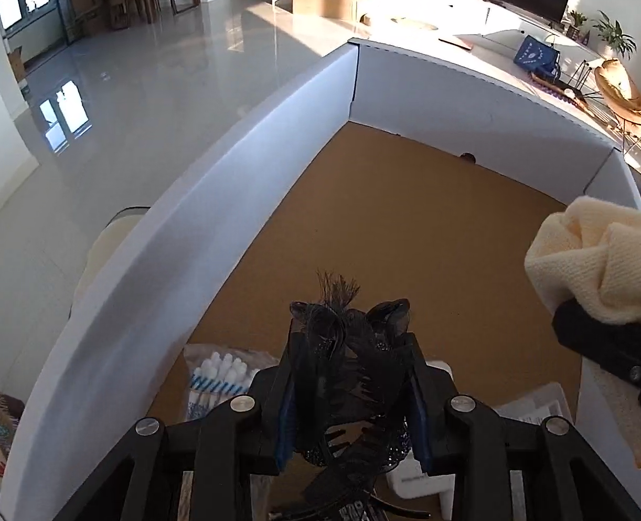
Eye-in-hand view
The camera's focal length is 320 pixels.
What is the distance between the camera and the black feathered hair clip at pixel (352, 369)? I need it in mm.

98 millimeters.

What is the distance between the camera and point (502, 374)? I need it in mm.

196 millimeters.

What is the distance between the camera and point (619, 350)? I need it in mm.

56 millimeters.

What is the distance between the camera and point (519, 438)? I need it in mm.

60 millimeters.

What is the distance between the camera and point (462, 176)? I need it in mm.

305 millimeters.

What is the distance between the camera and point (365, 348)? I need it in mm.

101 millimeters.

